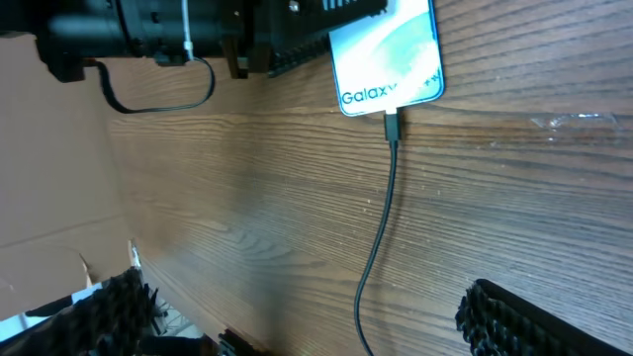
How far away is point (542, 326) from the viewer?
66mm

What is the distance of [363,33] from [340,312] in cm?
28.0

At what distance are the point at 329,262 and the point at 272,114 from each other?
17.0 cm

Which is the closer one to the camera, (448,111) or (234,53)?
(234,53)

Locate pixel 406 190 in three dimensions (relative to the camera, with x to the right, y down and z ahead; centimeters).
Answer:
(7.5, 1.1, 26.2)

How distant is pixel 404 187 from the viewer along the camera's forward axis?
0.861ft

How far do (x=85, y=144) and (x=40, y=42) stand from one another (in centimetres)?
63.6

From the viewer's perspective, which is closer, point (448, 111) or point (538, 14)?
point (538, 14)

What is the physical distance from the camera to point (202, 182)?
49.1 cm

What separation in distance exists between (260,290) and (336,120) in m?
0.28

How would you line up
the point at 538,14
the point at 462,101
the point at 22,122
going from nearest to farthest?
the point at 538,14
the point at 462,101
the point at 22,122

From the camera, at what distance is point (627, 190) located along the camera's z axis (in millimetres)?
172

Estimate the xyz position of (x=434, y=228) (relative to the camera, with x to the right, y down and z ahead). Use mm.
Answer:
(96, 41, 253)

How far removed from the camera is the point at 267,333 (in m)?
0.47

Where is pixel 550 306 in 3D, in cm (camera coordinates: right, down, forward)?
(15.7, 8.6, 21.1)

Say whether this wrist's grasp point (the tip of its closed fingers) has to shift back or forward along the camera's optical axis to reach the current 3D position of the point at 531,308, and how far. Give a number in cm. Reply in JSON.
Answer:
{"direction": "back", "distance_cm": 2.1}

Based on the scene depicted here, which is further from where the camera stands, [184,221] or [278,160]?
[184,221]

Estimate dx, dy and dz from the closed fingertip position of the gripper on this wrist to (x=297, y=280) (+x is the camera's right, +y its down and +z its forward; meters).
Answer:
(-0.020, 0.091, 0.293)

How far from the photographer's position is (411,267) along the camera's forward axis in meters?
0.28

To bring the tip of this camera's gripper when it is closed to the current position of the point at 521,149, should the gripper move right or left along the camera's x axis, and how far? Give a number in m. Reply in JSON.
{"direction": "right", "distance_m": 0.131}

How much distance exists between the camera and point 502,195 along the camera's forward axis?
21.4 centimetres

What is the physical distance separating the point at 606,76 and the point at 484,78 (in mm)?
59

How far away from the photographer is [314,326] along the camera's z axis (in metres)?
0.39

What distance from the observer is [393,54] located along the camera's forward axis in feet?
0.76

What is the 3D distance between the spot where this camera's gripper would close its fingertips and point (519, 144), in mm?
176

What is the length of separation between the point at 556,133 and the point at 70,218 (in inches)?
33.89

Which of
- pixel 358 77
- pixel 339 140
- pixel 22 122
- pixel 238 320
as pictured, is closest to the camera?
pixel 358 77
